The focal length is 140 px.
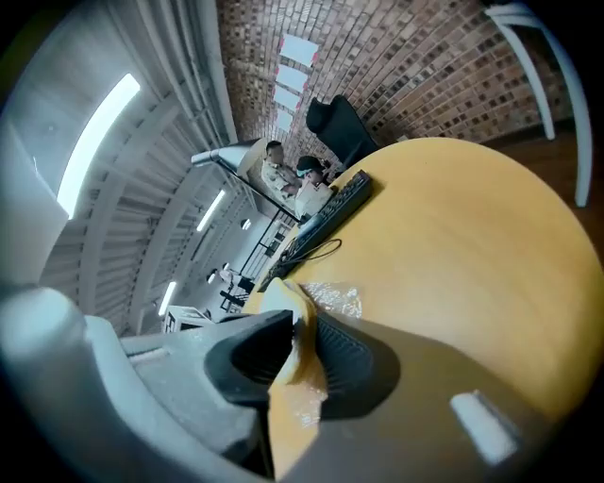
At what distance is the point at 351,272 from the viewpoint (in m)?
0.157

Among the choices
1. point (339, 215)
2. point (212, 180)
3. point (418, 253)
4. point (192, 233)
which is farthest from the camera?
point (192, 233)

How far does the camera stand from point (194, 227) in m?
3.954

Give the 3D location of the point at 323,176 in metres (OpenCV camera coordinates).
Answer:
(0.175, -0.559, 1.175)

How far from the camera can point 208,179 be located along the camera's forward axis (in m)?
3.088

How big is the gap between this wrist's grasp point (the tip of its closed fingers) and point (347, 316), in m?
0.055

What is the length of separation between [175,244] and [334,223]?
468.4 centimetres

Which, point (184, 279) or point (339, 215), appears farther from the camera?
point (184, 279)

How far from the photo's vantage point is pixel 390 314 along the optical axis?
0.291 ft

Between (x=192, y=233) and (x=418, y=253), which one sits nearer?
(x=418, y=253)

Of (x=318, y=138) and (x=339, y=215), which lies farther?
(x=318, y=138)

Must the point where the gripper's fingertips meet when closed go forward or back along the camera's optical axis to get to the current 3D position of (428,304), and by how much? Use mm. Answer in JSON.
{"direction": "back", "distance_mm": 38}

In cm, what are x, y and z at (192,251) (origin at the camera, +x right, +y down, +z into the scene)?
(-370.1, 34.7, 406.2)

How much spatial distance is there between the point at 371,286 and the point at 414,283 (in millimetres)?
41

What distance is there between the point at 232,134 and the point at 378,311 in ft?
10.939

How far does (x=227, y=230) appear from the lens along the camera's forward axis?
4.639 metres

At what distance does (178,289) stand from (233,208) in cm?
355.5

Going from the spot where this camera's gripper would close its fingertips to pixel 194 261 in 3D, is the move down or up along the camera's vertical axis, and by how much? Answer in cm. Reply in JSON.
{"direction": "down", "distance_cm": 66.7}

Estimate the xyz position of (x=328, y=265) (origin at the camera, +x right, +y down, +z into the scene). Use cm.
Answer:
(3.9, 3.7, 21.0)

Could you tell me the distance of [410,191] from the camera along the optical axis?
0.445 feet

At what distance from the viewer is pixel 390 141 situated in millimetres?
1024

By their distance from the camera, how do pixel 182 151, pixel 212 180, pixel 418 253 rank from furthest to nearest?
1. pixel 212 180
2. pixel 182 151
3. pixel 418 253

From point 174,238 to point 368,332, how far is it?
455.7 cm

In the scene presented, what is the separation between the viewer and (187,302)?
161.88 inches

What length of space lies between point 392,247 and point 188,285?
5951 millimetres

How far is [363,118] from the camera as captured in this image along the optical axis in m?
0.967

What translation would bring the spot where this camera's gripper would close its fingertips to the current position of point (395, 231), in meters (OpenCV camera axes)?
(0.100, -0.063, 0.022)
